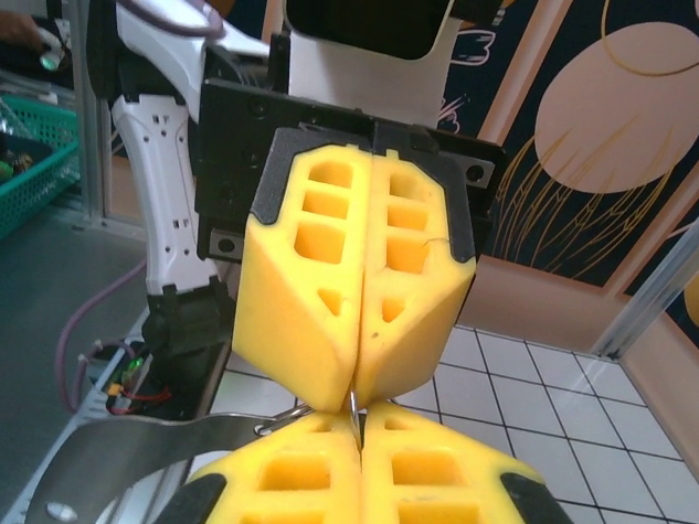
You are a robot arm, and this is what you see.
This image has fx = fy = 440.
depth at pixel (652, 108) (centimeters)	65.0
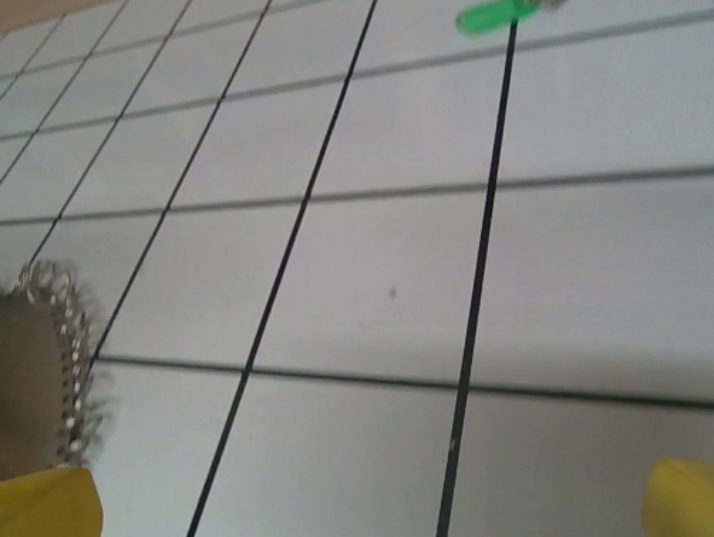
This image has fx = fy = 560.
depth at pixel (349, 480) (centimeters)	20.8
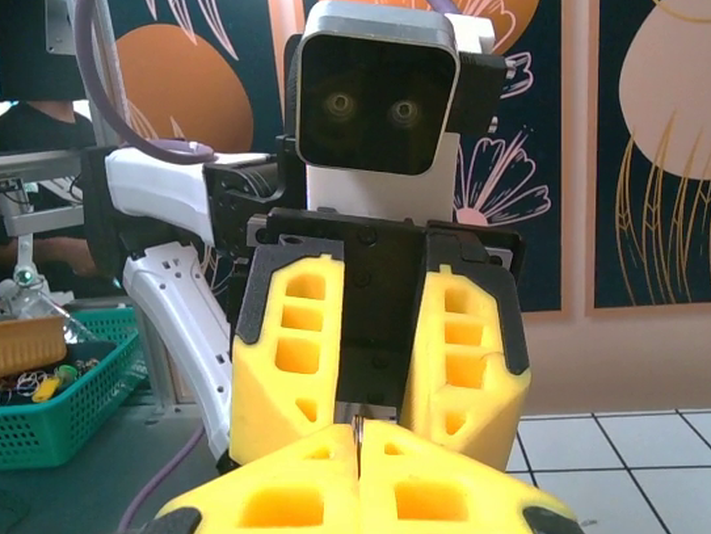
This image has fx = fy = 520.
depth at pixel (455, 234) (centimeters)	16.8
